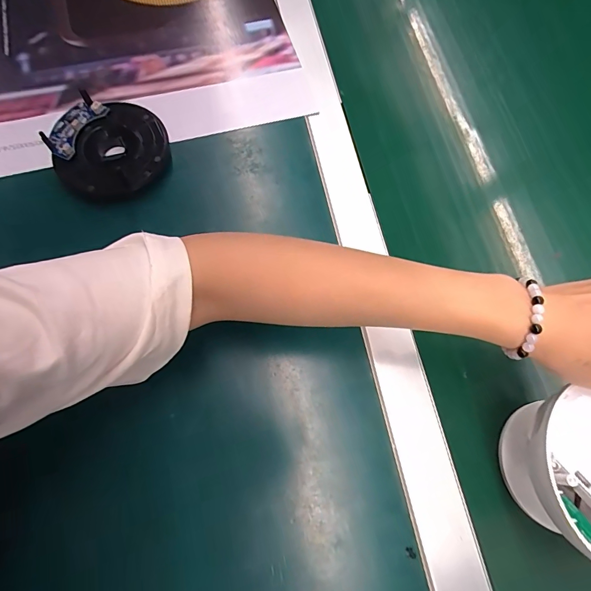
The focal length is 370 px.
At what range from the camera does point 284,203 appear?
1.181 feet

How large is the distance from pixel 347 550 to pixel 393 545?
0.114ft

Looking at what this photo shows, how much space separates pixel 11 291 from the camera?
0.171 metres

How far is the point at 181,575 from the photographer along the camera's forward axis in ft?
0.995

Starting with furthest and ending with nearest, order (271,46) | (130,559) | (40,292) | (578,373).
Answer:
1. (271,46)
2. (130,559)
3. (578,373)
4. (40,292)

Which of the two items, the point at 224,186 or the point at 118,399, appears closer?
the point at 118,399

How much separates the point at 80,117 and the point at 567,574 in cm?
58.2

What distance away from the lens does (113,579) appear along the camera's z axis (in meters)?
0.296

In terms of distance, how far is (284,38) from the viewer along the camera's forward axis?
0.425m

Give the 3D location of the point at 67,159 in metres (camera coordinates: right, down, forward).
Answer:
(-0.204, -0.122, 0.335)

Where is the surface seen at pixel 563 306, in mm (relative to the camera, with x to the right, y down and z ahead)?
(149, 6, 209)

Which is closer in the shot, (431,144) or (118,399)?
(118,399)

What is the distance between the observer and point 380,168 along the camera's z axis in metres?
0.374

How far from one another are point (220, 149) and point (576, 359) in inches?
13.12

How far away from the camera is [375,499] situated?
27.8 cm

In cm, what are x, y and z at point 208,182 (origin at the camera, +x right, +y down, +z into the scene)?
(-8.2, -10.7, 35.6)

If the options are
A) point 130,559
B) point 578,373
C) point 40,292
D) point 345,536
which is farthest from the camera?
point 130,559

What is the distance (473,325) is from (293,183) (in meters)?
0.221

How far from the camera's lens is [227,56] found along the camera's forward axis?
41.3 cm

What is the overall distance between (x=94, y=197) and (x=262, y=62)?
232 mm

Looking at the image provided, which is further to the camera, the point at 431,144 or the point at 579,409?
the point at 431,144

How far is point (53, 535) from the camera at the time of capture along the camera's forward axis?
0.971 feet

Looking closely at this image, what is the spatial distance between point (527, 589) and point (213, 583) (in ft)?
0.874
